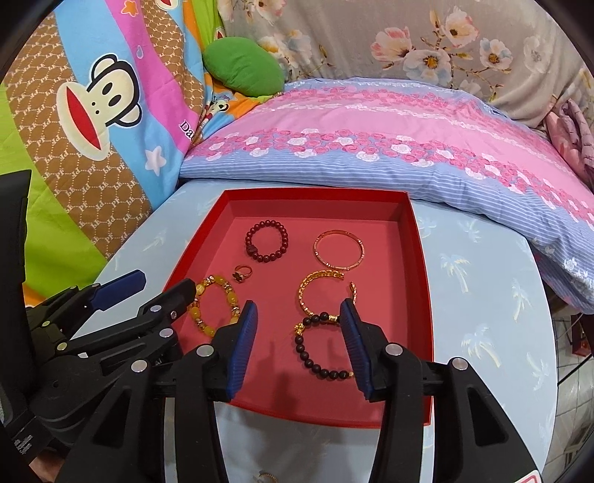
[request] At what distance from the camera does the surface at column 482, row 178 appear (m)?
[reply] Approximately 0.270 m.
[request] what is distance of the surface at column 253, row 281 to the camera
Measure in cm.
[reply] The camera is 25.1 cm from the surface at column 253, row 281.
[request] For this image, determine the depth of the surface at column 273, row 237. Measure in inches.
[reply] Close to 11.4 in.
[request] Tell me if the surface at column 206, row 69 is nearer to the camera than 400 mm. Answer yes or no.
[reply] no
